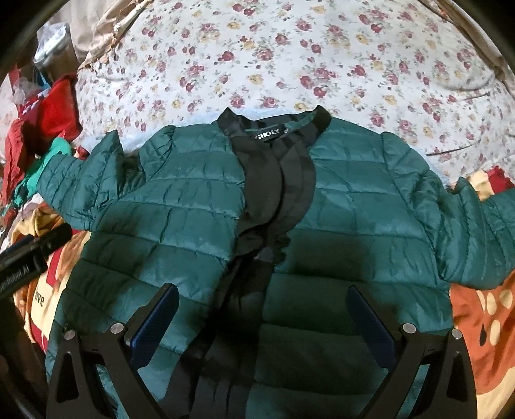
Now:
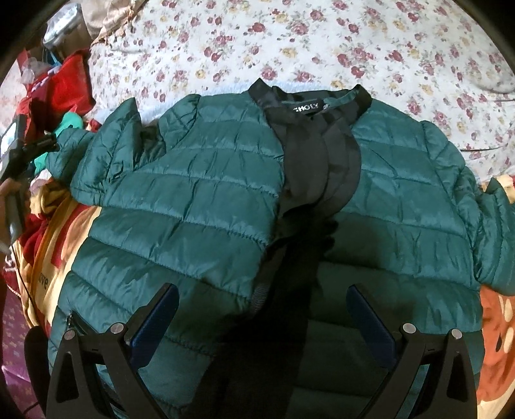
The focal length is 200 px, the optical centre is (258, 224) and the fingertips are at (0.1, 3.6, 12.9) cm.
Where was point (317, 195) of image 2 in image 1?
[270, 216]
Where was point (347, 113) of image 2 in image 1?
[305, 135]
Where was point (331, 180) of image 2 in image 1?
[285, 201]
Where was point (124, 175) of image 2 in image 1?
[110, 203]
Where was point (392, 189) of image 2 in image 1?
[345, 202]
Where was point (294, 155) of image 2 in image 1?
[252, 181]
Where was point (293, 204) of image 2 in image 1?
[248, 225]
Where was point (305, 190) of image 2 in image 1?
[260, 212]
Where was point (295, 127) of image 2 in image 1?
[255, 155]
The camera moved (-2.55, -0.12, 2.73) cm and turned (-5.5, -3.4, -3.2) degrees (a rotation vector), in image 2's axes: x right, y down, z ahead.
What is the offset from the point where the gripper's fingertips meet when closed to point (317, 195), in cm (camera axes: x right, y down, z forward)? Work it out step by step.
Match in image 1: (270, 216)
Lens distortion: small
Corrected for the turn = (270, 216) rotated by (5.5, 3.4, 3.2) degrees = (283, 198)
Shift in x = 283 - 317 = -34 px
Pixels from centre = 283 - 258 = 25 px
Depth = (focal length * move right - pixels from centre * move ahead) / shift = (200 * (-2.55) - 25 * 2.73) / (-34) = (-510 - 68.25) / (-34) = -578.25 / (-34) = 17.0 cm
Right of the camera ~ 5.2 cm
Down from the camera ~ -2.6 cm
Offset = (right, down, depth) - fingertips = (5.2, -2.6, 17.0) - (0.1, 3.6, 12.9) = (5.1, -6.2, 4.1) cm
Would the fingertips close on that exact spot? no
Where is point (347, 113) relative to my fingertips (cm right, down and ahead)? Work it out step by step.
Match in image 1: (305, 135)
Lens distortion: too large to triangulate
Depth ~ 20.4 cm
Right of the camera ~ 11.1 cm
Down from the camera ~ -13.9 cm
Offset = (right, down, depth) - fingertips = (11.1, -13.9, 20.4) - (0.1, 3.6, 12.9) = (11.0, -17.5, 7.5) cm
Would the fingertips close on that exact spot? no
